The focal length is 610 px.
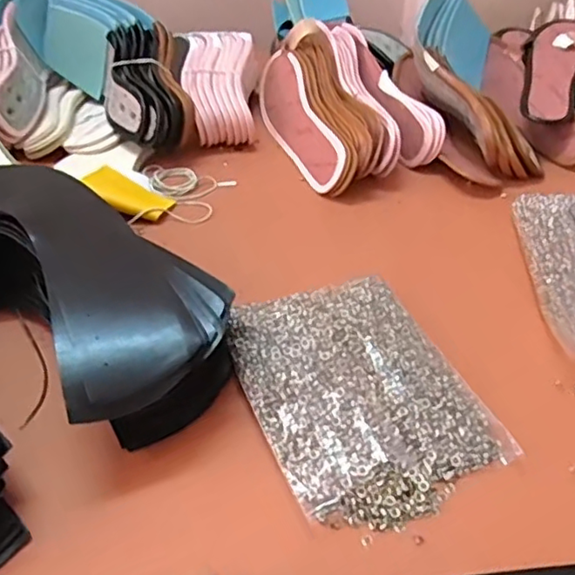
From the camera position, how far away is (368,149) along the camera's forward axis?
572mm

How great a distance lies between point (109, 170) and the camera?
0.58 meters

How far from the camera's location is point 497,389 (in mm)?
405

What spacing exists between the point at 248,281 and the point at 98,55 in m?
0.39

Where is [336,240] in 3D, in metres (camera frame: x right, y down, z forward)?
(0.044, -0.043, 0.542)

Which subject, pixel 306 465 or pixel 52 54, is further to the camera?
pixel 52 54

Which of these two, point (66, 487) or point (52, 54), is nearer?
point (66, 487)

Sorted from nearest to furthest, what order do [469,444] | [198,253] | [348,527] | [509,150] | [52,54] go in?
[348,527], [469,444], [198,253], [509,150], [52,54]

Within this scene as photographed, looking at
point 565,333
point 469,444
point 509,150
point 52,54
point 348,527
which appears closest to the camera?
point 348,527

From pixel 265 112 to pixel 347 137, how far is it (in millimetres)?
167

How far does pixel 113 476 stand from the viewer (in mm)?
359

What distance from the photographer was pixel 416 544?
324 millimetres

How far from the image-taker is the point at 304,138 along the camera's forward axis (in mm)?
630

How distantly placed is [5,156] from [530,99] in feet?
1.78

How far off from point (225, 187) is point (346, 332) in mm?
258

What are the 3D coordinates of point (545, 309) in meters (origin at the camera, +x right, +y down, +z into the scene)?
(0.198, 0.017, 0.464)

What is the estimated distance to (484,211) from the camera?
581mm

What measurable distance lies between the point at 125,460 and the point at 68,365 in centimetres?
7.3

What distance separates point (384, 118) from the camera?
23.34 inches

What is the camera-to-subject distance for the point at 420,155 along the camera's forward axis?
62.8 centimetres

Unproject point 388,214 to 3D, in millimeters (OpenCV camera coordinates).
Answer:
(97, -69, 578)

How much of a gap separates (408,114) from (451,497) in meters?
0.41
